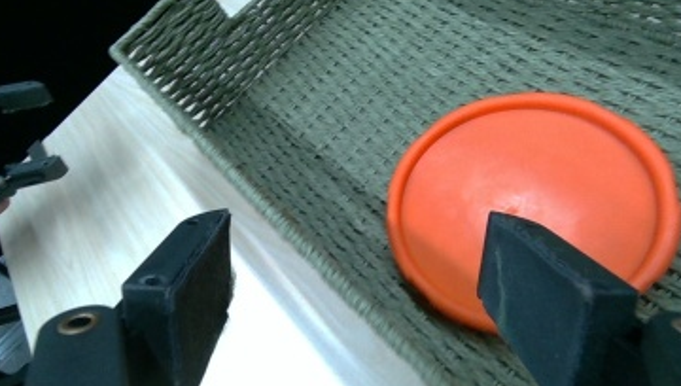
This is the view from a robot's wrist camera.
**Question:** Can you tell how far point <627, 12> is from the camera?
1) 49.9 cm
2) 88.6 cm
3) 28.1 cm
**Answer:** 3

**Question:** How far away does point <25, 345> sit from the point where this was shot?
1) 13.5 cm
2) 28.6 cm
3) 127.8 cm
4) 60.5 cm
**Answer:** 3

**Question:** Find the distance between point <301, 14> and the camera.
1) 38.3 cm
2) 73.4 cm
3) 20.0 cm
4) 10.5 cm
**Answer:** 1

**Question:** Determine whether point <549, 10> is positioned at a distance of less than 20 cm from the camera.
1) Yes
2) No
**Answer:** 2

